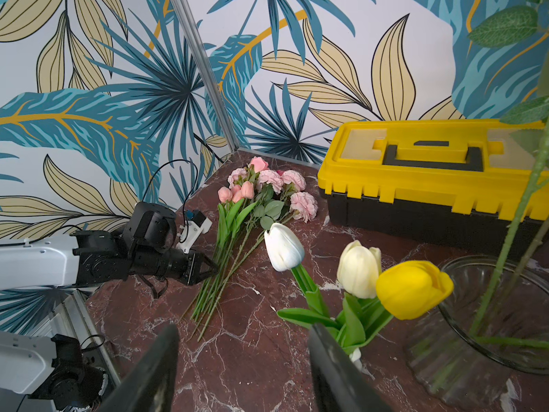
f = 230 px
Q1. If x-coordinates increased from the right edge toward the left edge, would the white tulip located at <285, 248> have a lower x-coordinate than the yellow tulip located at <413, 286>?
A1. No

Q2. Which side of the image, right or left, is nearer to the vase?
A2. Right

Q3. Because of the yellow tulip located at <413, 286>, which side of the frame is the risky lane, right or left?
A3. Right

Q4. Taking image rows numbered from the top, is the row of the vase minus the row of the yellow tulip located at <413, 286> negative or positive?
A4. Positive

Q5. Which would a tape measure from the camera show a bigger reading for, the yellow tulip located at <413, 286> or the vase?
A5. The vase

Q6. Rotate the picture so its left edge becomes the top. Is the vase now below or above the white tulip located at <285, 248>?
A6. Below

